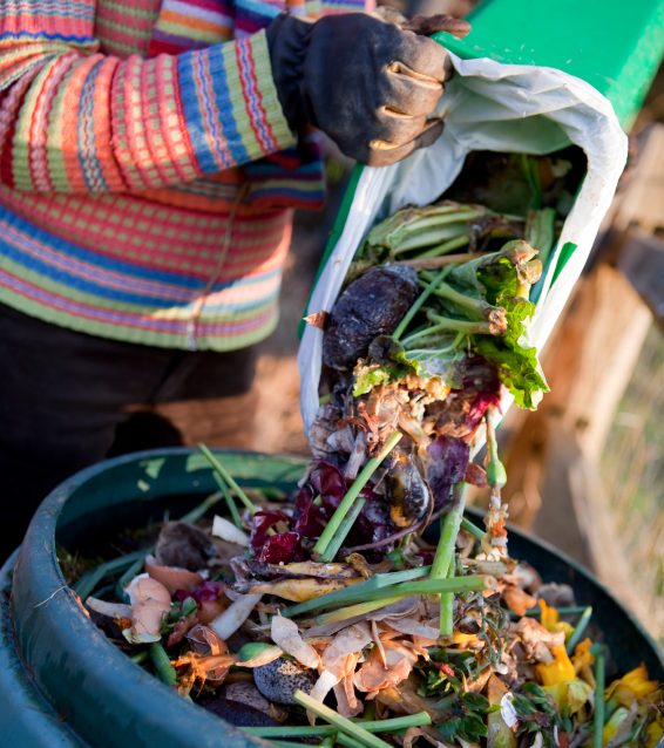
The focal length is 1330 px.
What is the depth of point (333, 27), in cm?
94.2
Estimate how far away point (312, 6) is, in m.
1.077
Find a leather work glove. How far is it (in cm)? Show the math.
Pixel: (363, 80)
Edges: (271, 59), (440, 96)
Apparent size = sqrt((440 - 271)^2 + (96 - 59)^2) = 173 px
True size: about 12.1 cm
Distance = focal length * true size / apparent size = 1330 * 12.1 / 173 = 93.0 cm
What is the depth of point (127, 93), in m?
0.972
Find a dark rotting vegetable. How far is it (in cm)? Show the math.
Pixel: (367, 313)
Edges: (324, 362), (407, 267)
Apparent size = sqrt((407 - 324)^2 + (362 - 267)^2) = 126 px
True size: about 8.8 cm
Distance = focal length * true size / apparent size = 1330 * 8.8 / 126 = 92.9 cm
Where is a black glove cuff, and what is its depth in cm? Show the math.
Pixel: (289, 65)
Edges: (285, 13), (295, 131)
Apparent size = sqrt((295 - 285)^2 + (131 - 13)^2) = 118 px
True size: about 8.6 cm
Distance = focal length * true size / apparent size = 1330 * 8.6 / 118 = 96.9 cm
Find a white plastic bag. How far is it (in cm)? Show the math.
Pixel: (495, 128)
Edges: (298, 353), (597, 93)
Apparent size = sqrt((597 - 298)^2 + (353 - 93)^2) = 396 px
True size: about 28.3 cm
Distance = focal length * true size / apparent size = 1330 * 28.3 / 396 = 95.0 cm
